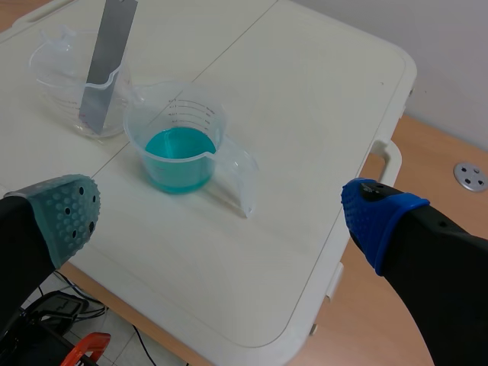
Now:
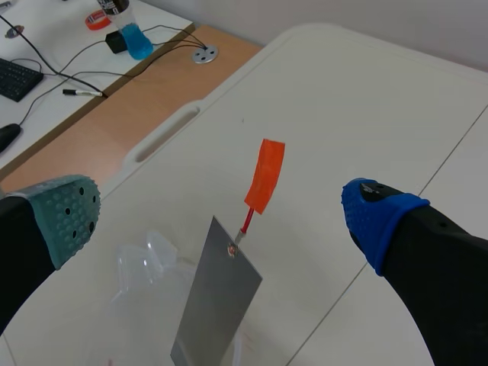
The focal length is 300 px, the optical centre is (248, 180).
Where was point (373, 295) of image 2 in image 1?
[206, 88]
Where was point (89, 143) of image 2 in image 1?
out of view
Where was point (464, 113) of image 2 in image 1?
[260, 11]
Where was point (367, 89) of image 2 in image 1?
out of view
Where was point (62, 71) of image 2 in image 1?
out of view
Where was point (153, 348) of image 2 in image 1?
[62, 123]
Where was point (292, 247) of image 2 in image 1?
[158, 70]
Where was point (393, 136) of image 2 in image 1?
[220, 19]
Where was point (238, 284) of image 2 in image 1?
[124, 18]
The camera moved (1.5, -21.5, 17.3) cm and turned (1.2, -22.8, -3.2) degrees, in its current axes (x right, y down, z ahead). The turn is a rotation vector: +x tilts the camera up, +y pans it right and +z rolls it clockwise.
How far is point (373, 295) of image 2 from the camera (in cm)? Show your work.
Same point in image 1: (206, 88)
Lens distortion: small
With the camera's turn undone = (206, 88) rotated by (-1.2, 22.8, 3.2) degrees = (333, 94)
Disparity in y = 94 − 295 = -201 px
Pixels from centre = 94 − 180 = -86 px
Depth = (focal length × move down − pixels from centre × move ahead) / disparity = (300 × (-21.5) − (-86) × 17.3) / (-201) = (-6450 − (-1487.8)) / (-201) = -4962.2 / (-201) = 24.7 cm
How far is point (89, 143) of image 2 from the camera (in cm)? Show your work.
Same point in image 1: out of view, so can't triangulate
Depth by eye ≈ 72.9 cm
